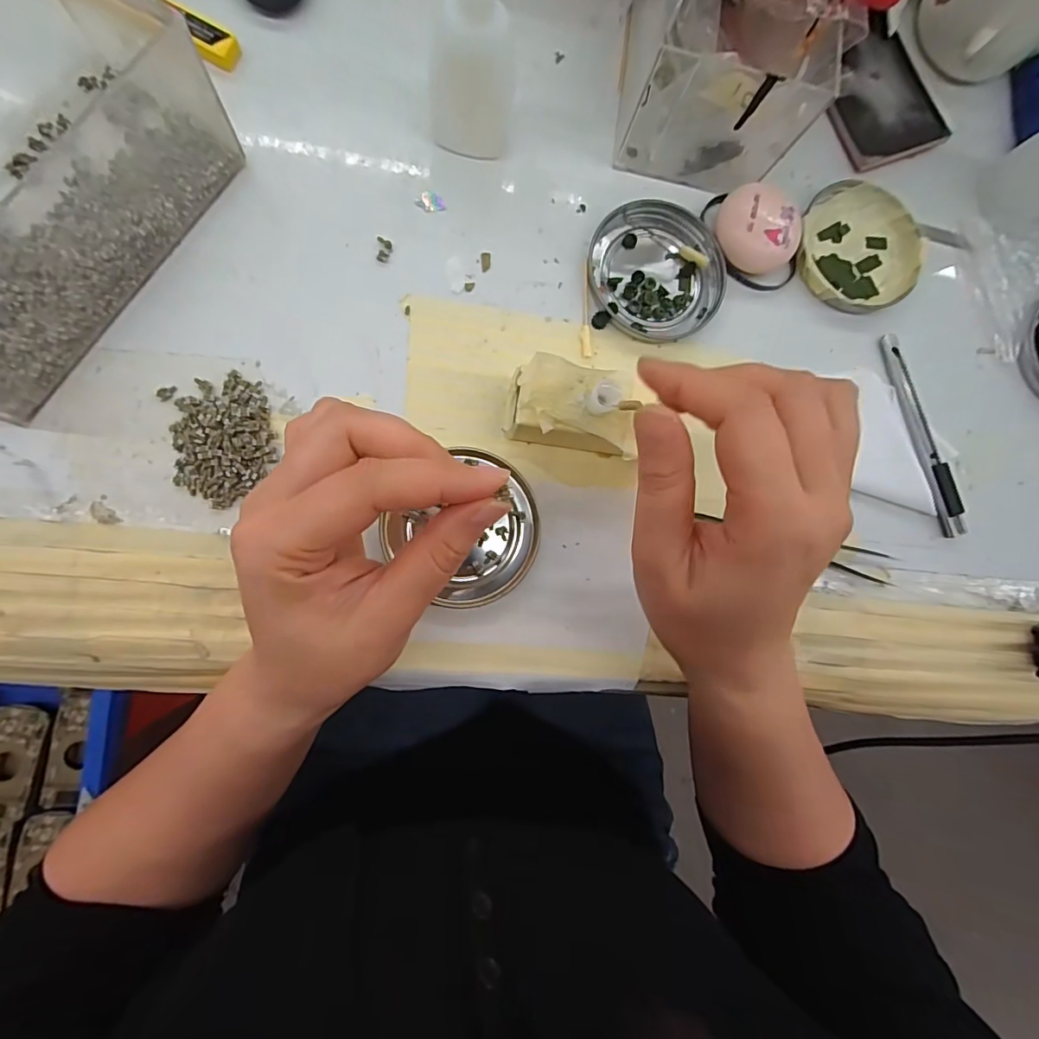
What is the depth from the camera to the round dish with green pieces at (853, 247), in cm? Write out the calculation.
Opposite edges: (858, 179), (858, 314)
True span parallel to the image plane ~ 8.1 cm
Span in the image = 314 - 179 = 135 px
Focal length ~ 500 px
Distance = focal length * true span / span in the image = 500 * 8.1 / 135 = 30.0 cm
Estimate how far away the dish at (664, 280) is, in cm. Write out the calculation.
Opposite edges: (656, 199), (656, 344)
True span parallel to the image plane ~ 8.2 cm
Span in the image = 344 - 199 = 145 px
Distance = focal length * true span / span in the image = 500 * 8.2 / 145 = 28.3 cm
